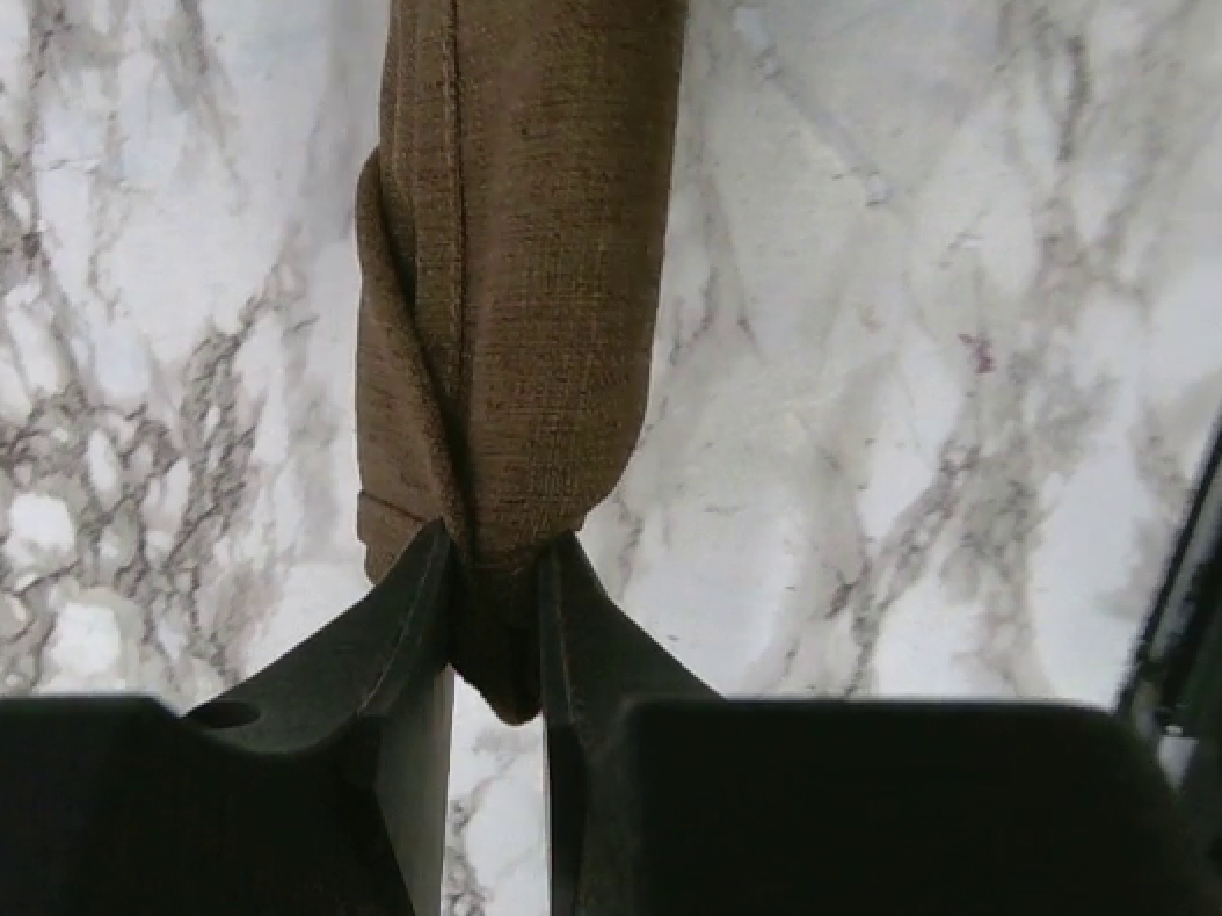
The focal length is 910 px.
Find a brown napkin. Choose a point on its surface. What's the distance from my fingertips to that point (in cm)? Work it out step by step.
Where the fingertips would meet: at (499, 546), depth ≈ 14.9 cm
Brown napkin: at (515, 177), depth ≈ 12.9 cm
Forward = object depth − fingertip depth = 12.9 − 14.9 = -2.0 cm
Right of the fingertips ≈ 0.3 cm
Down from the fingertips ≈ -5.5 cm
Total distance = √(forward² + right² + down²) = √((-2.0)² + 0.3² + (-5.5)²) = 5.9 cm
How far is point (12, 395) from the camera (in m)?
0.271
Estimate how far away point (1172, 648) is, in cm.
30.1
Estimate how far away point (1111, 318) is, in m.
0.256
